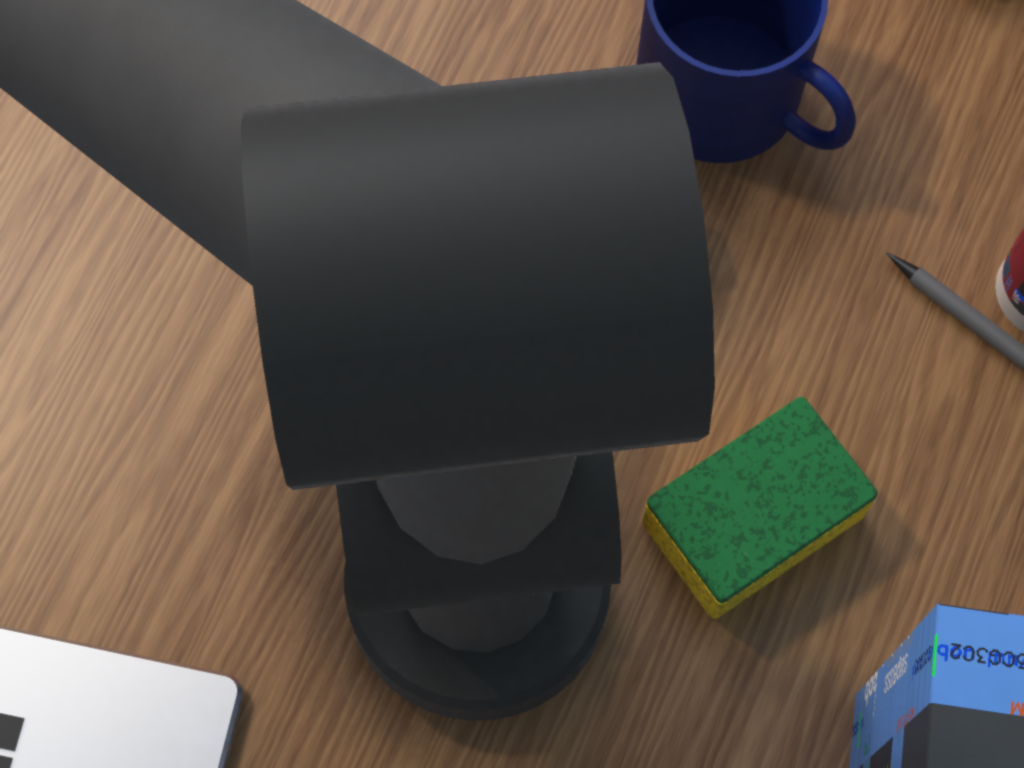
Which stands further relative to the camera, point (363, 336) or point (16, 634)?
point (16, 634)

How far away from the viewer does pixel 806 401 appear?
37.46 inches

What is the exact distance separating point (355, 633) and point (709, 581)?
0.549 ft

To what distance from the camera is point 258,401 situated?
0.992m

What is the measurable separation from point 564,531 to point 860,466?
0.933 ft

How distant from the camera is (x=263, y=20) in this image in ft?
1.770

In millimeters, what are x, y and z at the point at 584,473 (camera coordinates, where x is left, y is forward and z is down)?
(-27, 739, 34)

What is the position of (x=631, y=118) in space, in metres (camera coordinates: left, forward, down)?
(-0.028, 0.464, -0.063)

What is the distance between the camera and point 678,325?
0.456 meters

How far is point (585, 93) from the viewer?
1.546 feet

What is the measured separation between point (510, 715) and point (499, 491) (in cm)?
35.7

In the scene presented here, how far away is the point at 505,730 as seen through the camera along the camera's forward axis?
0.936 metres

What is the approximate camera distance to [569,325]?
0.453 m

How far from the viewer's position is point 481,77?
3.460 feet

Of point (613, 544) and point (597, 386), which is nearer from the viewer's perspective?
point (597, 386)

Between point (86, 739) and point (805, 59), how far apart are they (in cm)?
47.5

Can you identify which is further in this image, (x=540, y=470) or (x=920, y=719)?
(x=920, y=719)
